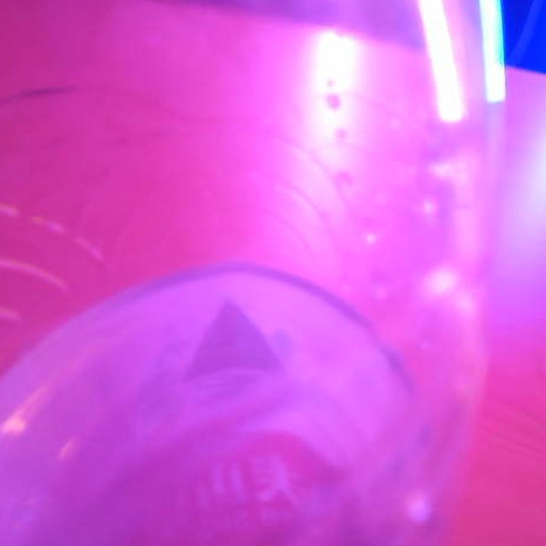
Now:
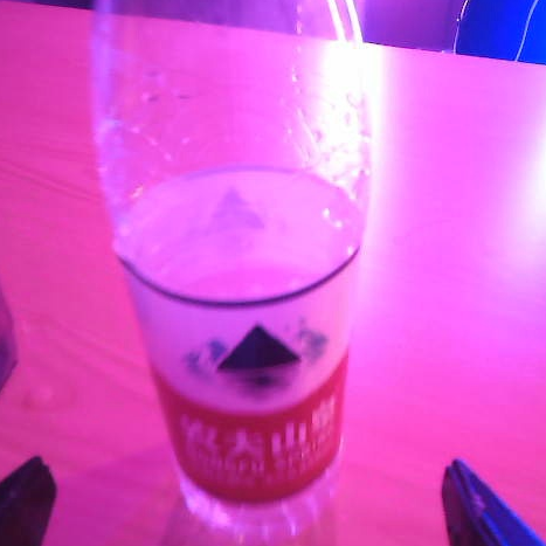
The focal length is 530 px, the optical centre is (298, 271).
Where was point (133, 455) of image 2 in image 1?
out of view
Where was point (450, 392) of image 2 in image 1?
out of view
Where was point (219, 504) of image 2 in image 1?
out of view
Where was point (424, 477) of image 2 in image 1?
out of view
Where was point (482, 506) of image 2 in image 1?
on the gripper
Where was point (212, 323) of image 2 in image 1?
out of view
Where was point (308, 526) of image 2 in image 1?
out of view
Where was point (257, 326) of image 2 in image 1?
out of view
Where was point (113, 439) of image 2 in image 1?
out of view
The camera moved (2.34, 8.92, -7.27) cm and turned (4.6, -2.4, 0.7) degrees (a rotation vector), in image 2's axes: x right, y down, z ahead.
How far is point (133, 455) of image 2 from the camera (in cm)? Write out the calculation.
In image 1: out of view, so can't triangulate
Estimated depth ≈ 22.9 cm
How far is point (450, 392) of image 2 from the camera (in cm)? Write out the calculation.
In image 1: out of view, so can't triangulate
Estimated depth ≈ 25.6 cm
